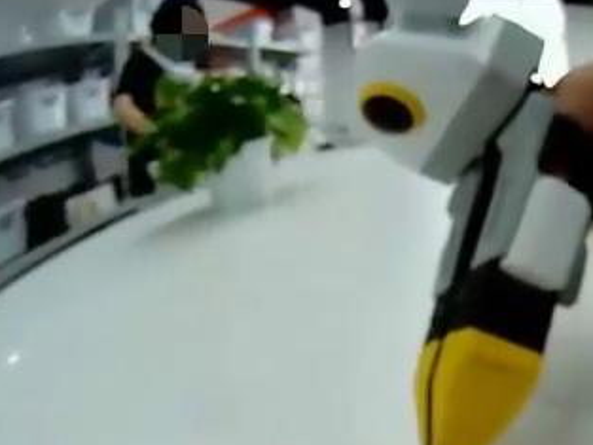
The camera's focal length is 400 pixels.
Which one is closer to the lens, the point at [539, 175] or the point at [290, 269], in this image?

The point at [539, 175]

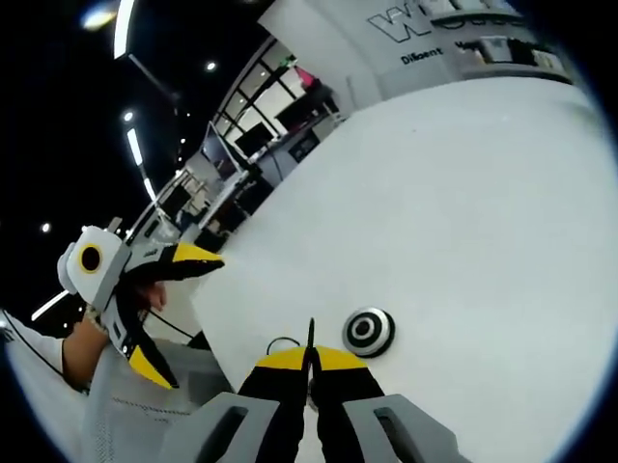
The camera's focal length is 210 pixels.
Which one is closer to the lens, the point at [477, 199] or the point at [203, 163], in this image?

The point at [477, 199]

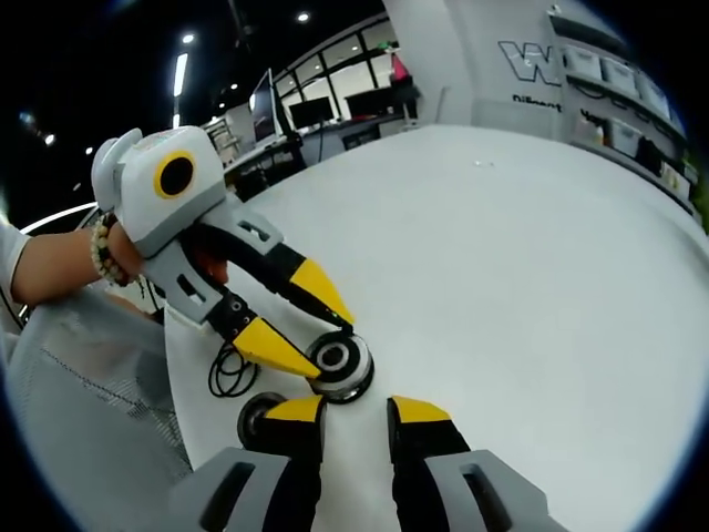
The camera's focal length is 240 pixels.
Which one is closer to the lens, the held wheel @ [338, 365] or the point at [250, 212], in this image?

The held wheel @ [338, 365]

